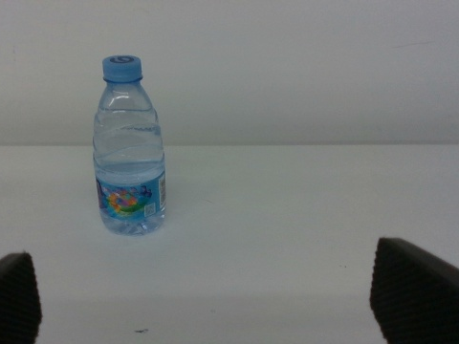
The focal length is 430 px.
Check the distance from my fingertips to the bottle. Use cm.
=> 25.6 cm.
